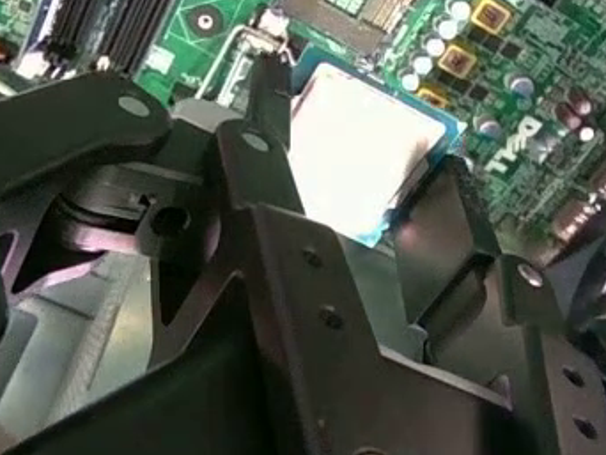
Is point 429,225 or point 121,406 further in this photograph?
point 429,225

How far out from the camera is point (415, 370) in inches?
3.54

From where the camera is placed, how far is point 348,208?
15.7 cm

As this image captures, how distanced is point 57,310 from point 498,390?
0.871 ft

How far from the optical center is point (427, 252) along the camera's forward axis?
0.464ft

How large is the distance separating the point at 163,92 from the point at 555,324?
181 mm

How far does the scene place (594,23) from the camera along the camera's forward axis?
236mm

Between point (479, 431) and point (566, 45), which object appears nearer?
point (479, 431)

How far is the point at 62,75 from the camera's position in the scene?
0.235 metres

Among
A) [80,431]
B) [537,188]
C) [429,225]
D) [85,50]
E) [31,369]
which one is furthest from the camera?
[31,369]

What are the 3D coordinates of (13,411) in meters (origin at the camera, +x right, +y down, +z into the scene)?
(-0.114, 0.073, 0.279)

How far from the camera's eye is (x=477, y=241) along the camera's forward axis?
0.129m

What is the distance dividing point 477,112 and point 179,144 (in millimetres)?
169

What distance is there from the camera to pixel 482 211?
13.9cm

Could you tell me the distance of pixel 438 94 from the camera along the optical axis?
24.6cm

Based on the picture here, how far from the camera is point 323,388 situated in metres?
0.071

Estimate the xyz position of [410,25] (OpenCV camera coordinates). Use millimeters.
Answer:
(37, -69, 236)

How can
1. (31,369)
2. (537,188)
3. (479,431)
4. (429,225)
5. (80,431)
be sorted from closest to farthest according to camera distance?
(80,431), (479,431), (429,225), (537,188), (31,369)

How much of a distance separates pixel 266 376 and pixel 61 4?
7.15 inches

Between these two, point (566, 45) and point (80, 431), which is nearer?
point (80, 431)

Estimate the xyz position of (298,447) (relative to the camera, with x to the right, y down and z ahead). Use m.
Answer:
(0.000, 0.020, 0.066)

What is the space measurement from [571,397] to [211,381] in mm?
47
